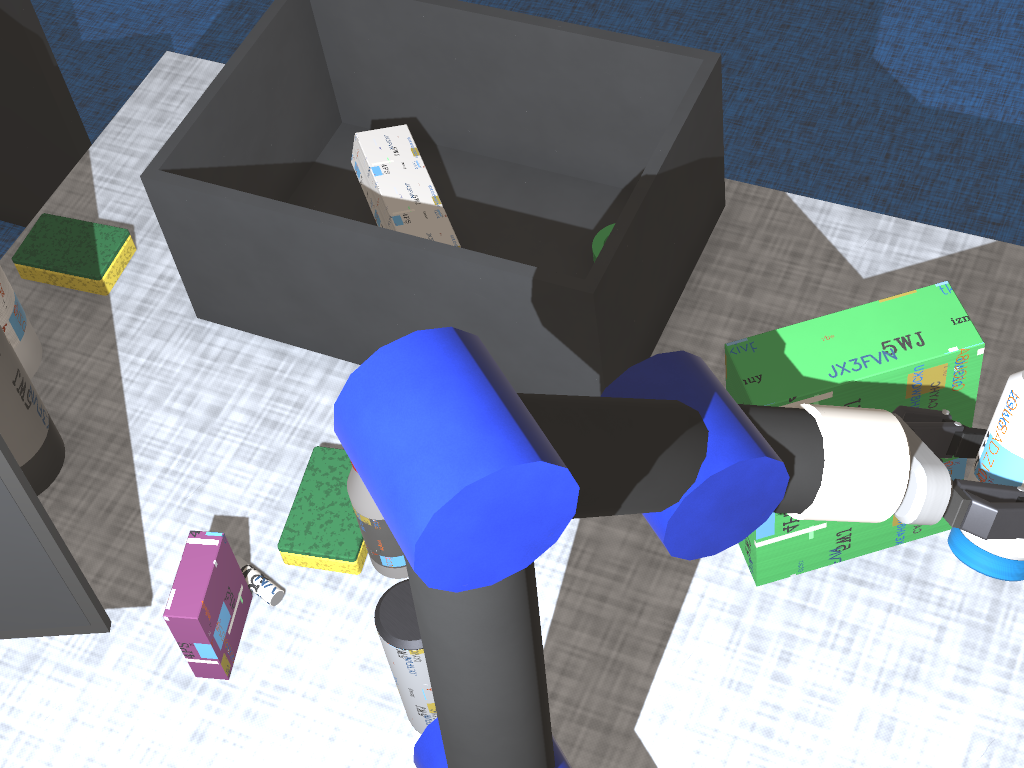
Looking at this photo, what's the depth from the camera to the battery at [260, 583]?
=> It's about 126.5 cm away.
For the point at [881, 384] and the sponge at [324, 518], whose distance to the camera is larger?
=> The sponge at [324, 518], by depth.
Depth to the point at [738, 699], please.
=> Roughly 117.7 cm from the viewpoint.
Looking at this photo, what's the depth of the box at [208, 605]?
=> Somewhere near 118.4 cm.
